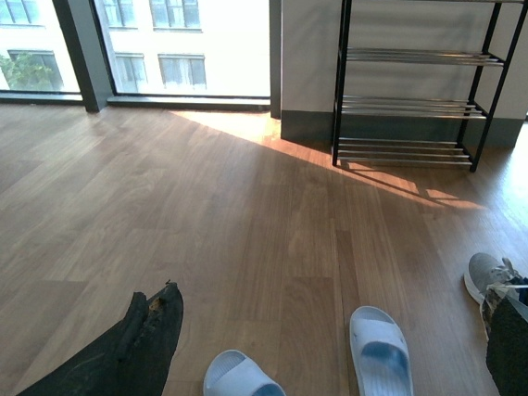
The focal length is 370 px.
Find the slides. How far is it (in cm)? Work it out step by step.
Pixel: (381, 366)
Edge pixels: (357, 376), (411, 366)
Apparent size = √((411 - 357)² + (376 - 366)²) = 55 px
Real size ≈ 9.2 cm
Distance = focal length · real size / apparent size = 370 · 9.2 / 55 = 61.9 cm
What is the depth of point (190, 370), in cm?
63.6
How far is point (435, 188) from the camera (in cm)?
115.6
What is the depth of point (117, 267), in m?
0.84
